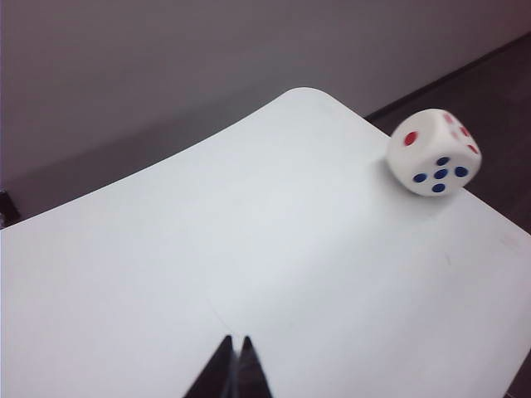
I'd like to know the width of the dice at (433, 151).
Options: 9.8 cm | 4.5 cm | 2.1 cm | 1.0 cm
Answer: 9.8 cm
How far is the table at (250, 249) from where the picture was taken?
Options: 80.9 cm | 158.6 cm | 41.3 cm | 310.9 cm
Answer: 41.3 cm
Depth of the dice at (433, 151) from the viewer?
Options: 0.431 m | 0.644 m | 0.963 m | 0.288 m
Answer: 0.431 m
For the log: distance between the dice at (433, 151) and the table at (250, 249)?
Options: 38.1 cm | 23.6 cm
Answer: 23.6 cm
